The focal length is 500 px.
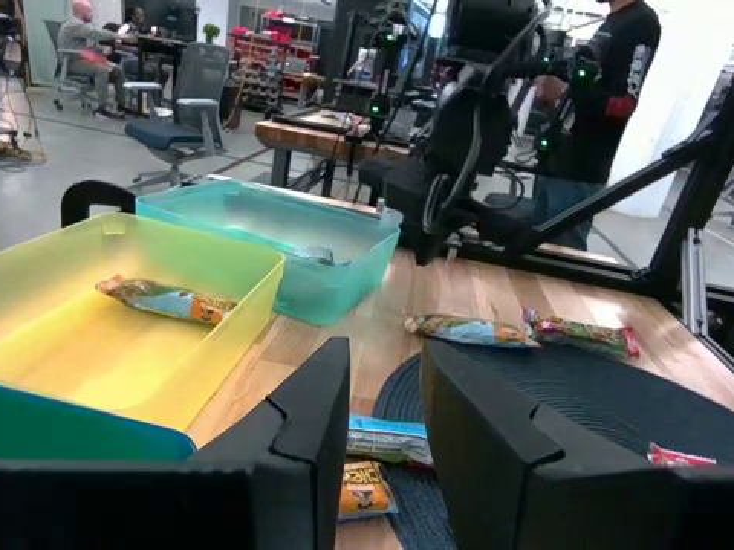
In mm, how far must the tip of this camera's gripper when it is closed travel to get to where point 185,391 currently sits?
236

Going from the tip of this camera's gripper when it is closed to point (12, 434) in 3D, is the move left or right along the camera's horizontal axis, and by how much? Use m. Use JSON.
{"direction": "left", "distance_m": 0.178}

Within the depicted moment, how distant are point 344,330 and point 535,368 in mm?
187

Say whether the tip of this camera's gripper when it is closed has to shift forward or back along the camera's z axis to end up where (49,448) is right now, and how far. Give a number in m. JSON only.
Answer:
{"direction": "forward", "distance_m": 0.122}

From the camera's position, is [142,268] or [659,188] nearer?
[142,268]

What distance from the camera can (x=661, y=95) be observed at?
149.82 inches

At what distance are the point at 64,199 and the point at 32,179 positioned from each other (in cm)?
339.3

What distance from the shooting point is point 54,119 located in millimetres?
4929

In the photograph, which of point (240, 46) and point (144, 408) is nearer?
point (144, 408)

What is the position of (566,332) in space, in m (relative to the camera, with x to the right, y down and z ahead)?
(0.211, 0.061, 0.530)

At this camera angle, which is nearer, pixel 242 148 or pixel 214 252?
pixel 214 252

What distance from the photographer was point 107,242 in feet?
1.544

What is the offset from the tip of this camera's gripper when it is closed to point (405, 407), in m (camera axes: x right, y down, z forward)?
(0.024, 0.084, 0.279)

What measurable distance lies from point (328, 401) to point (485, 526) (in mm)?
29

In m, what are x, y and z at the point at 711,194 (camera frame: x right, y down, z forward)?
(0.466, -0.108, 0.683)

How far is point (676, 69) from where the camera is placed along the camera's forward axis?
146.50 inches

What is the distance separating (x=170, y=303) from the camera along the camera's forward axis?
0.434 m

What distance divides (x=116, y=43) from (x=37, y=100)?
1265mm

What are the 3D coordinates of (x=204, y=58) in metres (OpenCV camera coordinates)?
(-1.125, -1.491, 3.374)

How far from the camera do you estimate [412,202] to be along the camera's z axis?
46.1cm

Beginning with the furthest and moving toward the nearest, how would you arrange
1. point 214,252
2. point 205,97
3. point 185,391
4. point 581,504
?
1. point 205,97
2. point 214,252
3. point 185,391
4. point 581,504

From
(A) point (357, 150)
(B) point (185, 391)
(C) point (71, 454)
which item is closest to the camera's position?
(C) point (71, 454)

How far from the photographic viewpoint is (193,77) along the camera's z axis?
3.411 metres

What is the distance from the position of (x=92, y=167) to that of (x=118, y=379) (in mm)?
4045

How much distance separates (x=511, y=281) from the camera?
0.697 meters

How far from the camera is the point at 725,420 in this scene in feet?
1.494

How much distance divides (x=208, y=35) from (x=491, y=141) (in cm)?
480.5
